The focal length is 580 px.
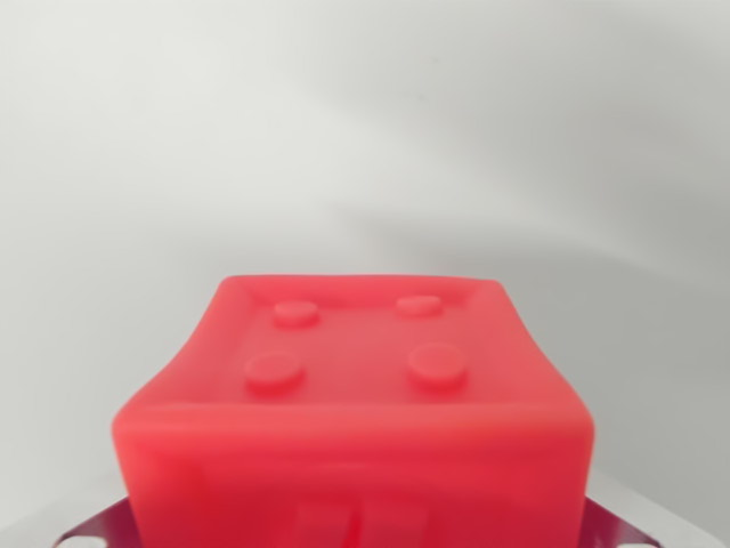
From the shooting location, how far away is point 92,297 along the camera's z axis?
0.636 ft

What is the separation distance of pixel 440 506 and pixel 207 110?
0.145 meters

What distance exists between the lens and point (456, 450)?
0.221ft

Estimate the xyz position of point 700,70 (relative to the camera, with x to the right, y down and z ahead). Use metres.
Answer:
(0.098, -0.061, 0.174)

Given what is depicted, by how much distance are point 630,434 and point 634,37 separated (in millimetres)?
133

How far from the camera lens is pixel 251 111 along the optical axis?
177mm

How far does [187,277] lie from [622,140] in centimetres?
14.5

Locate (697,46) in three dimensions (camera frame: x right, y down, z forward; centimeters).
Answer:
(9.6, -6.8, 17.2)

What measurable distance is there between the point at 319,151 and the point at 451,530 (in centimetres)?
13.1

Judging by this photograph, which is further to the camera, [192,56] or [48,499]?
[48,499]

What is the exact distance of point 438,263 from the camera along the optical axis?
0.190m

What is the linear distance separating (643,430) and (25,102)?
231mm

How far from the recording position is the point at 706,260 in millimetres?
190

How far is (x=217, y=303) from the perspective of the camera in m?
0.097

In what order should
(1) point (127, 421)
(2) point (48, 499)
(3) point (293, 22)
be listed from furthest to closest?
(2) point (48, 499)
(3) point (293, 22)
(1) point (127, 421)

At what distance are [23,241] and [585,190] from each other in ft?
0.595

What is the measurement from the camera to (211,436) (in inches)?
2.62

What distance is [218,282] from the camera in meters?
0.192

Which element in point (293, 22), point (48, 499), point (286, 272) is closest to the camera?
point (293, 22)

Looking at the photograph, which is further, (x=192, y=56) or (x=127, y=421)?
(x=192, y=56)

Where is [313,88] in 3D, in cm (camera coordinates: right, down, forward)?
(-1.8, -5.7, 17.5)

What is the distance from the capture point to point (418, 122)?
178mm

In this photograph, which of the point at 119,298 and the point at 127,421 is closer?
the point at 127,421
